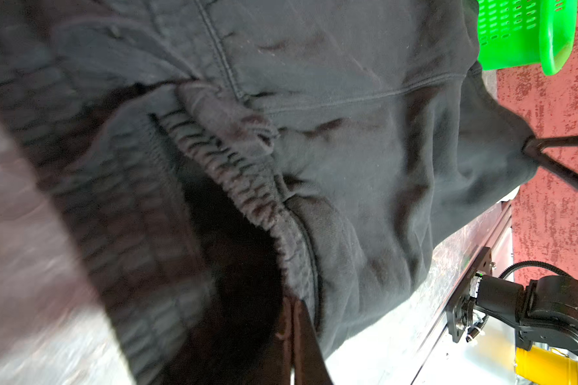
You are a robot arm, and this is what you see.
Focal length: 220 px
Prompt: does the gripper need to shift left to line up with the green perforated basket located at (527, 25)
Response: no

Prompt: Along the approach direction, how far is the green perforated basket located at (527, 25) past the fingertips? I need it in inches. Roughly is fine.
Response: approximately 10 in

